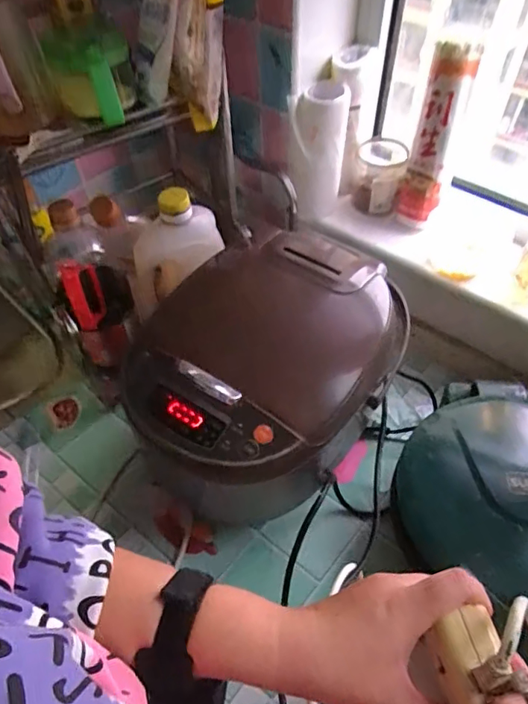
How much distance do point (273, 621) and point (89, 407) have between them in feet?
1.863

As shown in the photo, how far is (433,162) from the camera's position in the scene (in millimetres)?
763

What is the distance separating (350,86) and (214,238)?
293 mm

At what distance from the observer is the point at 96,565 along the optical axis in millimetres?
310

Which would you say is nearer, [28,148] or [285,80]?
[28,148]

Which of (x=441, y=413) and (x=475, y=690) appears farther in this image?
(x=441, y=413)

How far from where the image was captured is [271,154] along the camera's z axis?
2.715ft

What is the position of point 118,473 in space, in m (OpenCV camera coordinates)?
(-0.213, 0.180, 0.732)

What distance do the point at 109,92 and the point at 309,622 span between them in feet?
1.896

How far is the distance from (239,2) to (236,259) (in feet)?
1.222

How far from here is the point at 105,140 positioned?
2.017 ft

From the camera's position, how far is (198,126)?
64.2 cm

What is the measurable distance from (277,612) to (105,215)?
0.533 meters

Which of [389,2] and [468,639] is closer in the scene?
[468,639]

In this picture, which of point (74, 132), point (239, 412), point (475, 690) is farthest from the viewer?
point (74, 132)

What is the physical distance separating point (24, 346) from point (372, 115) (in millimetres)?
717

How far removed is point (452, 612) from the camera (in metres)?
0.294

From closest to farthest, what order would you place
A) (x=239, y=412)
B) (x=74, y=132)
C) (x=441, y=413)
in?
1. (x=239, y=412)
2. (x=74, y=132)
3. (x=441, y=413)

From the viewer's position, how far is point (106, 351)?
0.762 m

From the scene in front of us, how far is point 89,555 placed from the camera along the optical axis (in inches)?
12.48

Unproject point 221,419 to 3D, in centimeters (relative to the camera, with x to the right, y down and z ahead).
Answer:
(-4.3, 6.9, 50.9)

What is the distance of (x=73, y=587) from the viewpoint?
0.300 meters

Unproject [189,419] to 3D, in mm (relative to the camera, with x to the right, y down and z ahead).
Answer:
(-76, 70, 517)
